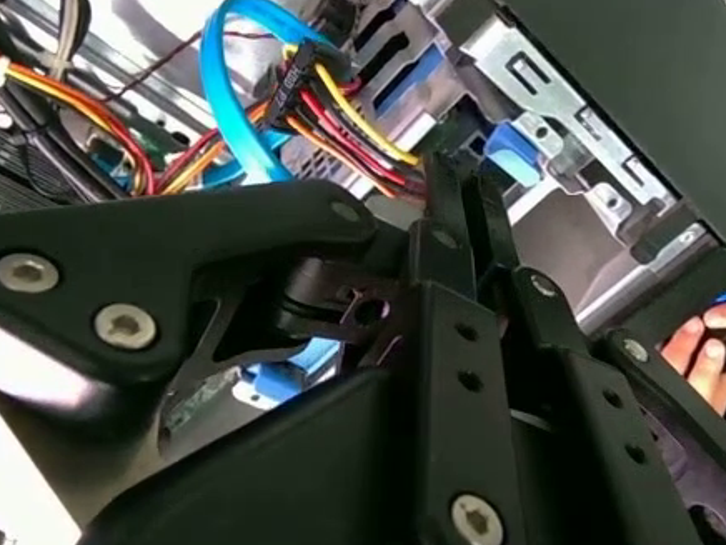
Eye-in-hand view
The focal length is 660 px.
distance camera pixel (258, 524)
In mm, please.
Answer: 64
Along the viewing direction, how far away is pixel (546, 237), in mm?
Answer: 264
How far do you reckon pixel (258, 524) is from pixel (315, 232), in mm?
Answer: 50
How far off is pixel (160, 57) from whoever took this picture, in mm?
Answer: 306
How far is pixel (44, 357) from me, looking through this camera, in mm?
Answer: 67
